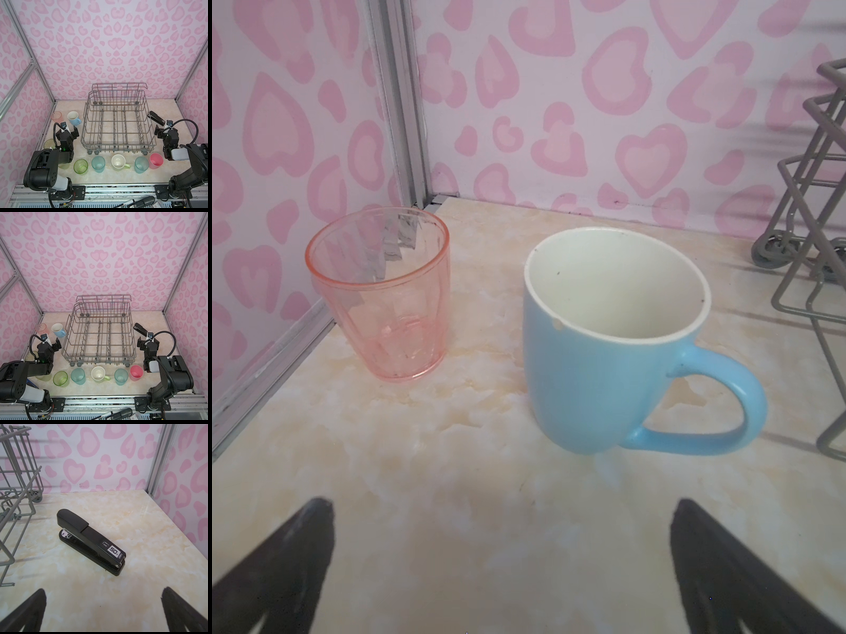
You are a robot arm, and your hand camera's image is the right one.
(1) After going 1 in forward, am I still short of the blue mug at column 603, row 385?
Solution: Yep
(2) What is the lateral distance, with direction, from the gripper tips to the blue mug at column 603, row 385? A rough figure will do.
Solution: Right by 2 in
